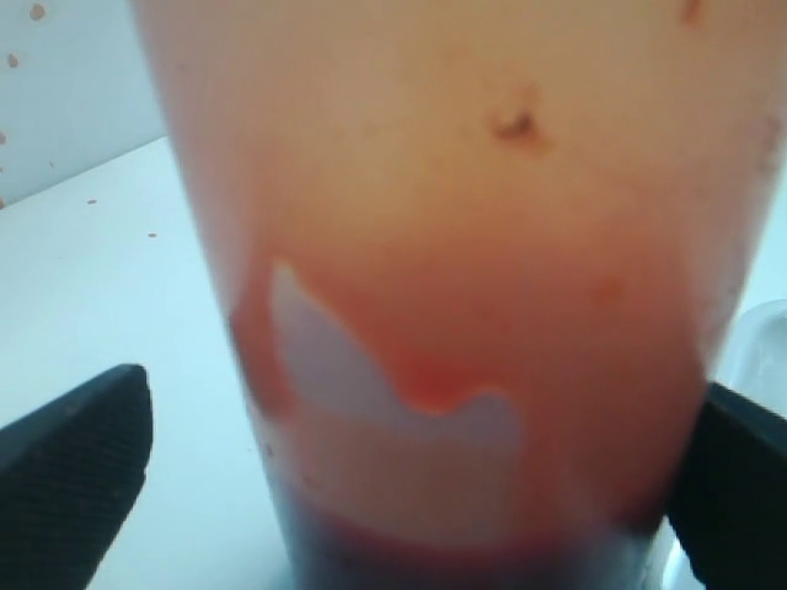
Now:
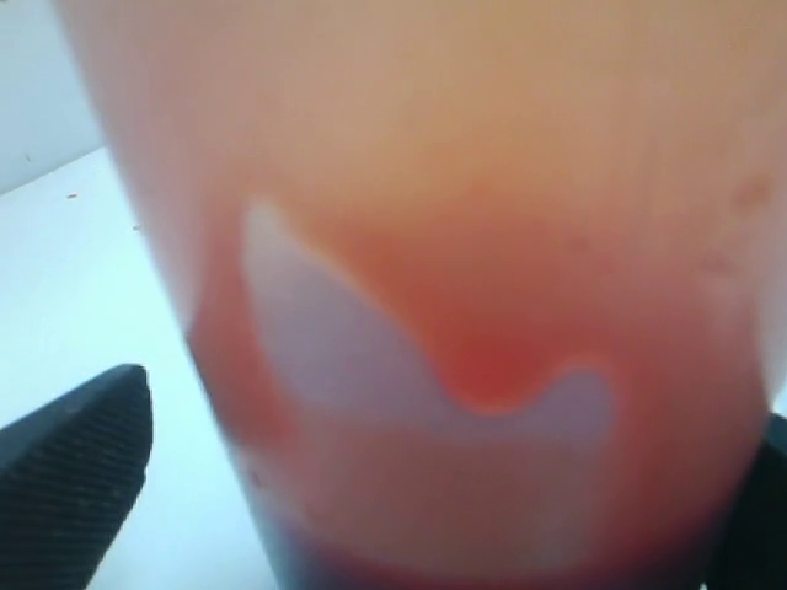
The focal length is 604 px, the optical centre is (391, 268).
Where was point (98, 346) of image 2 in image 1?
[112, 348]
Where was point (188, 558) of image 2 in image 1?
[189, 544]
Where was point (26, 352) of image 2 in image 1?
[46, 351]
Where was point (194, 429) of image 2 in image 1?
[198, 429]
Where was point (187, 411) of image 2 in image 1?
[192, 412]
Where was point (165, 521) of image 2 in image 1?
[169, 511]
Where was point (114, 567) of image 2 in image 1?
[124, 550]
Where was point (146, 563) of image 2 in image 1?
[152, 547]
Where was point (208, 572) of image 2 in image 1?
[207, 557]
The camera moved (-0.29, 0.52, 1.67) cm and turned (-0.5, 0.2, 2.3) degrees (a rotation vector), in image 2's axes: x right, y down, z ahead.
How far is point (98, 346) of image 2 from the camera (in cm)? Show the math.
Match in image 1: (112, 348)
Lens distortion: small
With the camera's turn undone = (112, 348) rotated by (0.5, -0.2, -2.3) degrees = (113, 354)
Disparity in x = 113 - 98 = 15 px
Pixels from centre = 113 - 391 = -278 px
Depth = (focal length · move right - pixels from centre · move ahead) / disparity = (604 · (-0.29) - (-278) · 1.67) / 15 = (-175.16 - (-464.26)) / 15 = 289.1 / 15 = 19.3 cm
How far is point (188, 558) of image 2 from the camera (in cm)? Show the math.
Match in image 1: (189, 544)
Lens distortion: small
With the camera's turn undone = (189, 544) rotated by (0.5, -0.2, -2.3) degrees = (199, 546)
Disparity in y = 546 - 558 = -12 px
Pixels from centre = 546 - 268 = 278 px
Depth = (focal length · move down - pixels from centre · move ahead) / disparity = (604 · 0.52 - 278 · 1.67) / (-12) = (314.08 - 464.26) / (-12) = -150.18 / (-12) = 12.5 cm
